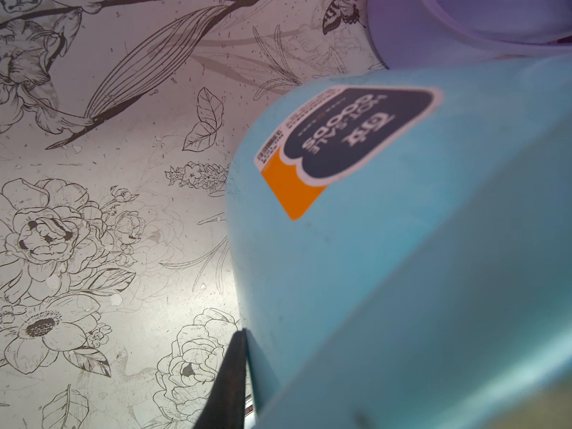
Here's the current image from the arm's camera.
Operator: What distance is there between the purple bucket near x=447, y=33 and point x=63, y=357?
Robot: 0.473 m
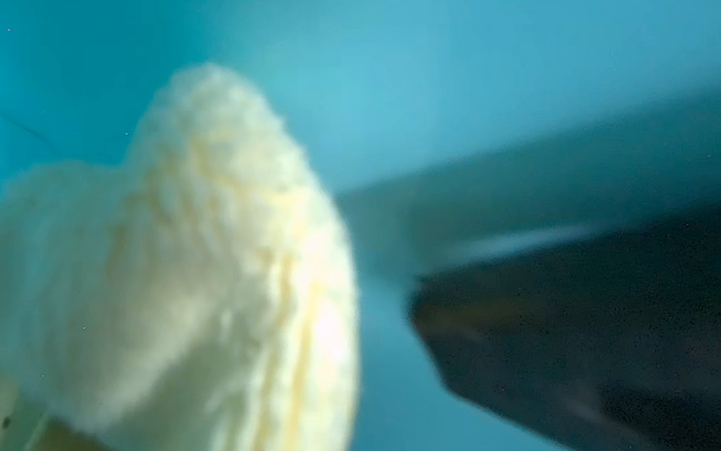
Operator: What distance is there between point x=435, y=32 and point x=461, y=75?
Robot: 0.005 m
